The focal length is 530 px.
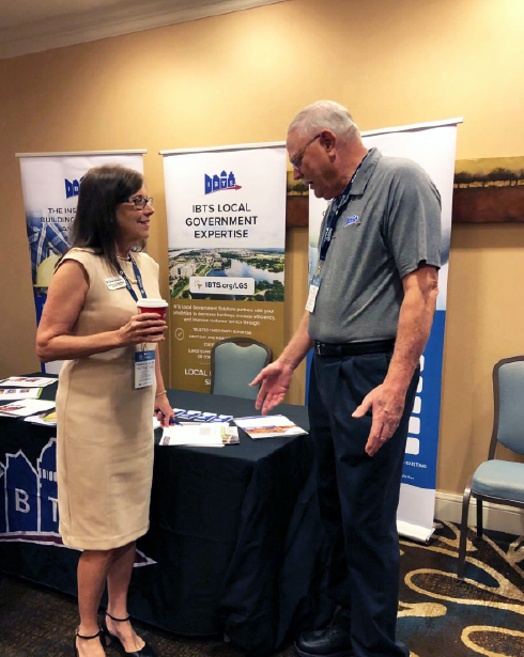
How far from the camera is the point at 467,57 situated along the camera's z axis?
282 centimetres

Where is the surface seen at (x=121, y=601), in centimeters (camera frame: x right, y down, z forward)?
(-48, 93, 179)

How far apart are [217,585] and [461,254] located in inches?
84.3

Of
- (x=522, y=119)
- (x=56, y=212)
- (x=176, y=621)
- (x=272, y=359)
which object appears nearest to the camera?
(x=176, y=621)

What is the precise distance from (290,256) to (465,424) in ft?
4.89

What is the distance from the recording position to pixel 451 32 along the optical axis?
2846 mm

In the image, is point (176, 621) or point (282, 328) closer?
point (176, 621)

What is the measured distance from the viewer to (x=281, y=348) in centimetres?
342

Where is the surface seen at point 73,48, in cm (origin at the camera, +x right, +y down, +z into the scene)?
(-145, -216, 405)

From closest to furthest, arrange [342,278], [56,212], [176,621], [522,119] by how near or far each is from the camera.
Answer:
[342,278], [176,621], [522,119], [56,212]

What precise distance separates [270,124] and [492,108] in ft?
4.42

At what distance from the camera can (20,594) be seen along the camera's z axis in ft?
7.09

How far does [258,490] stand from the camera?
1.64 meters

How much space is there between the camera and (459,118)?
258cm

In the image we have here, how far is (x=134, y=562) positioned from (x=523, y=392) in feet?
6.62

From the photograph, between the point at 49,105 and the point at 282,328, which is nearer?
the point at 282,328

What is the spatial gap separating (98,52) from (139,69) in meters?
0.41

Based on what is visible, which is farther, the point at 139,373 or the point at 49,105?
the point at 49,105

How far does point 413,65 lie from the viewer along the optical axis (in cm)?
296

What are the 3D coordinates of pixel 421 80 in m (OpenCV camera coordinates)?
(0.90, -1.39, 2.95)

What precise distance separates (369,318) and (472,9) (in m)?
2.30

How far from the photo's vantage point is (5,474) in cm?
218

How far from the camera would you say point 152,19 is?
3697mm
